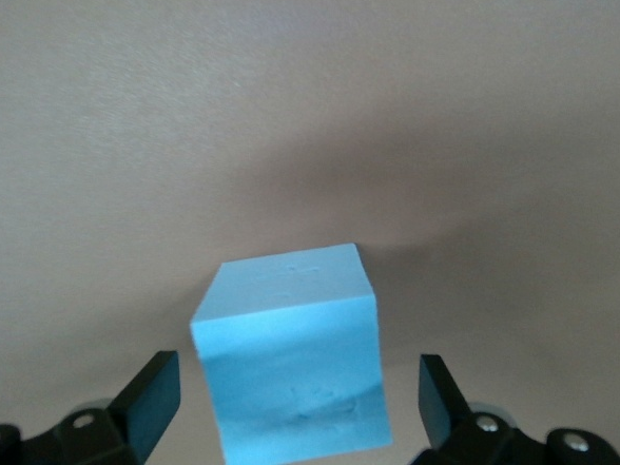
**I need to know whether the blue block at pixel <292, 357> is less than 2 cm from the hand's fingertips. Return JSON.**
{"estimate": false}

